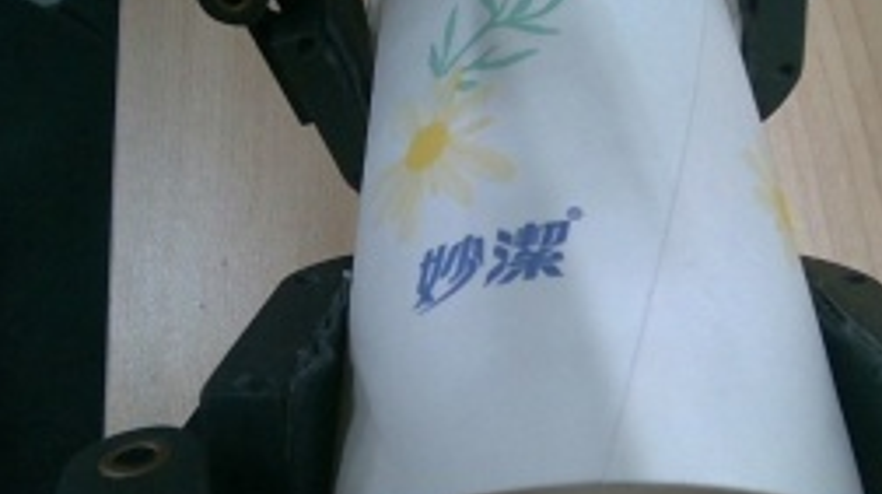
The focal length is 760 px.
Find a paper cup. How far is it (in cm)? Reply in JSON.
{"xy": [589, 239], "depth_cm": 6.8}
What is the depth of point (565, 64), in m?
0.08
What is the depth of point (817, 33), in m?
0.20
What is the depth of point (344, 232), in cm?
19.0
